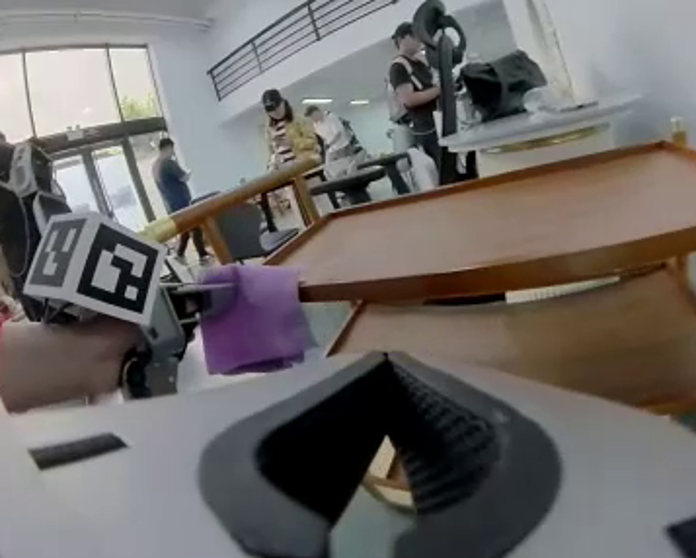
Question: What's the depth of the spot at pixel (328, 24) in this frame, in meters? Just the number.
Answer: 3.327

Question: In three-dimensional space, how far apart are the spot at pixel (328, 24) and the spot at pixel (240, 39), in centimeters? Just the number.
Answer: 202.4

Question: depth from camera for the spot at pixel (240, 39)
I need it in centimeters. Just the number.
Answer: 419.6

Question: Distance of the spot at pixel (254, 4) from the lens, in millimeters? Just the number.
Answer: 3728

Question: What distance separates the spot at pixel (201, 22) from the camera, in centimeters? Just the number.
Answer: 422.7

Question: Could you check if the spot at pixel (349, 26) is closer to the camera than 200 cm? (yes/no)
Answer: no

